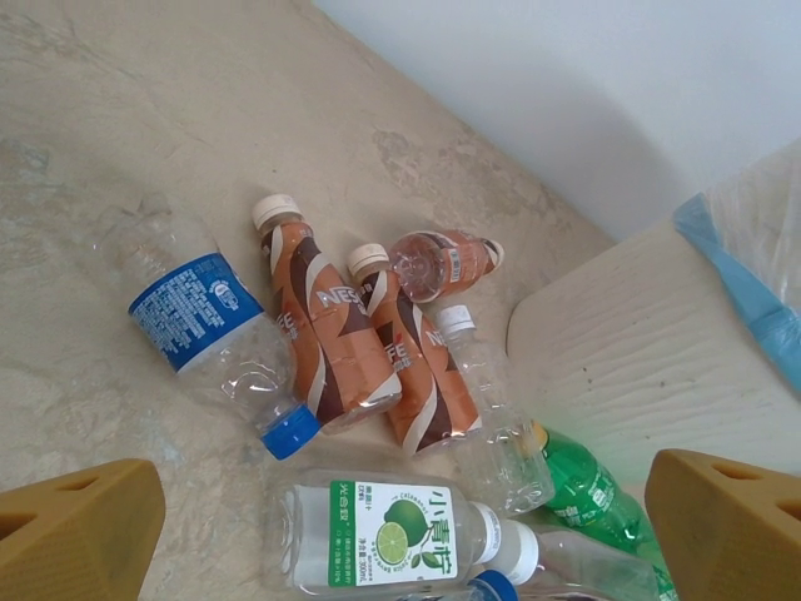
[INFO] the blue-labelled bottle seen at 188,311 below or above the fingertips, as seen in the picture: above
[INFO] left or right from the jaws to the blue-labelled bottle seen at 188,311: left
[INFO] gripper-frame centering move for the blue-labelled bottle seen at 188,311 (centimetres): left by 10.5, down by 4.0
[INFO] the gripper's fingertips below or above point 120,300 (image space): below
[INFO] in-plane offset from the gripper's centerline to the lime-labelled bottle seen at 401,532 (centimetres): right by 0.2, down by 17.5
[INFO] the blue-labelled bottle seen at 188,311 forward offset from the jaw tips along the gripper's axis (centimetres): 14.4
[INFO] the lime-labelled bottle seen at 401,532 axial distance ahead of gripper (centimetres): 12.5
